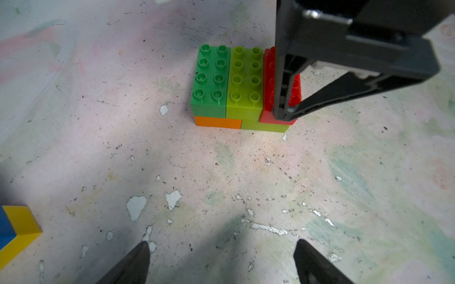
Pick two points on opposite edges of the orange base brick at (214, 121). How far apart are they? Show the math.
Real span ≈ 4.7 cm
Edges: (195, 120), (241, 124)
Apparent span = √((241 - 195)² + (124 - 120)²) = 46 px
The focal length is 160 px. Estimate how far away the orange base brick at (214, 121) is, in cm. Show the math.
Distance = focal length × real span / apparent span = 160 × 4.7 / 46 = 16.3 cm
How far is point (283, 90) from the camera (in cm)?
9.6
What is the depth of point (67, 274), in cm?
13.5
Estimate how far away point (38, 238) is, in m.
0.144
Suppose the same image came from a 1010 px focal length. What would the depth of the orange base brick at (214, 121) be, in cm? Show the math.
Distance = focal length × real span / apparent span = 1010 × 4.7 / 46 = 103.2 cm
